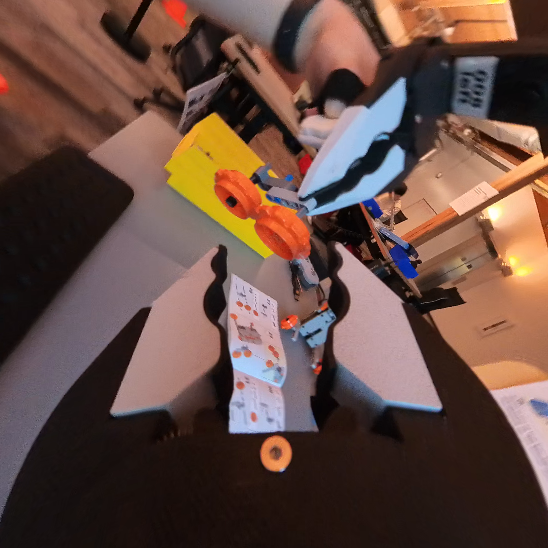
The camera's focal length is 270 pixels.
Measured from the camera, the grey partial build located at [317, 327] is 55.6 cm away.
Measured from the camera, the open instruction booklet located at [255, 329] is 46.9 cm away.
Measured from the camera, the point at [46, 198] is 29.9 cm away.
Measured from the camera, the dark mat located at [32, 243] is 26.6 cm away.
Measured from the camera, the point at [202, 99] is 141.9 cm away.
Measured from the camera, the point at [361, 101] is 15.7 cm away.
